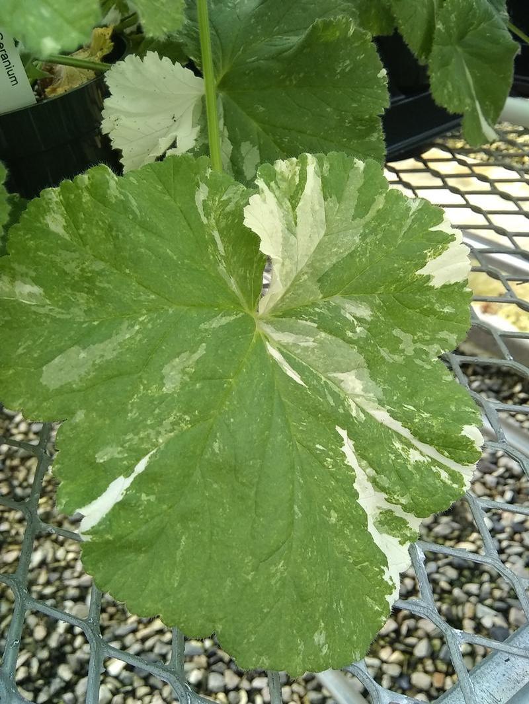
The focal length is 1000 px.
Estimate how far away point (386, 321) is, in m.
0.336
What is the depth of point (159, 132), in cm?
38.9
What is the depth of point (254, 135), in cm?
39.2
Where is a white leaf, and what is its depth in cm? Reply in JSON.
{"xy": [151, 107], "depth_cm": 38.1}
